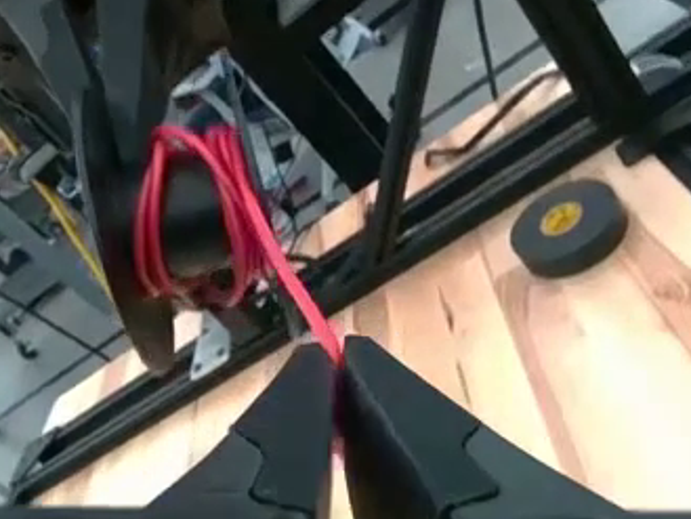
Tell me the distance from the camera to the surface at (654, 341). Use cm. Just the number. 39.8
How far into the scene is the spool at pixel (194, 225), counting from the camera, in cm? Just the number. 14.5
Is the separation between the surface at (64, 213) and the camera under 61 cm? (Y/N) N.
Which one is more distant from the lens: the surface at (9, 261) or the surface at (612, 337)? surface at (9, 261)
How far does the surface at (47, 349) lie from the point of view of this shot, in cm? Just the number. 344.1
